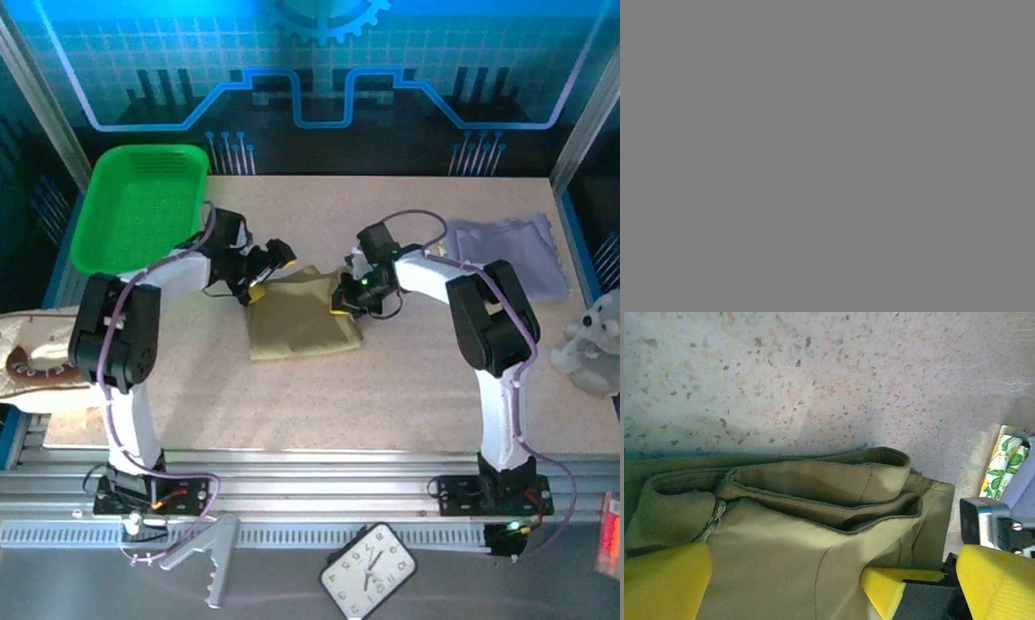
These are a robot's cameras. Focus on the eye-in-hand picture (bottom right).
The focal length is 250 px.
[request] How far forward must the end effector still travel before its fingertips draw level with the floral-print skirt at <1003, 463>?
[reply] It's 26.7 cm.
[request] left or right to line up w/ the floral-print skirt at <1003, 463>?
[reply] Pretty sure it's right.
